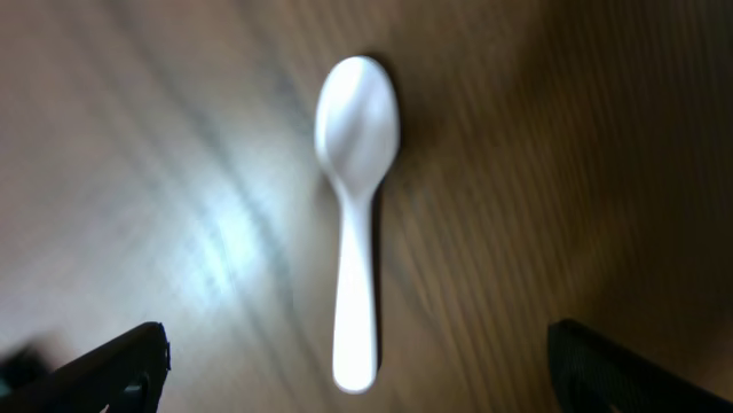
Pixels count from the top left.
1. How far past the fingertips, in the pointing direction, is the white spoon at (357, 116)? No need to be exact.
8 centimetres.
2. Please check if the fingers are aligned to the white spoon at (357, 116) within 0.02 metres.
No.
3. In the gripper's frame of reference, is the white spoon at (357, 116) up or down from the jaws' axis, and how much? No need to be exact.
Up by 4 centimetres.
